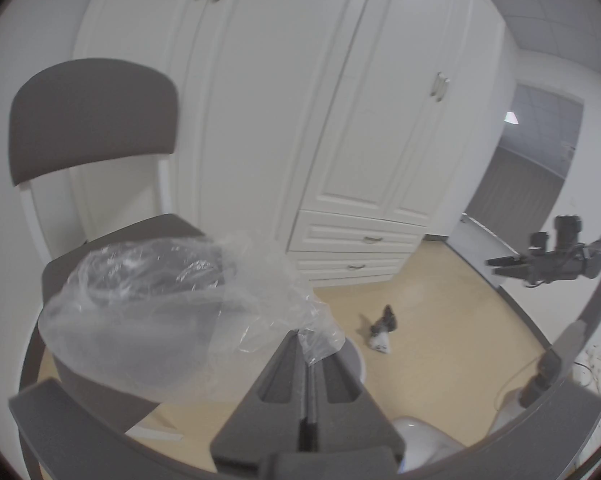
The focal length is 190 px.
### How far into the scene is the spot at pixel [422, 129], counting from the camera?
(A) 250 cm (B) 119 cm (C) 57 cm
C

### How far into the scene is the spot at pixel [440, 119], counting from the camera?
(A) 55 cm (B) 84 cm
A

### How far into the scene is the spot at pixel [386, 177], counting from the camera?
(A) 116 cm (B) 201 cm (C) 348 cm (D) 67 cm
D

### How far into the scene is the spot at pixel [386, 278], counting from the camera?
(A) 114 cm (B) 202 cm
A

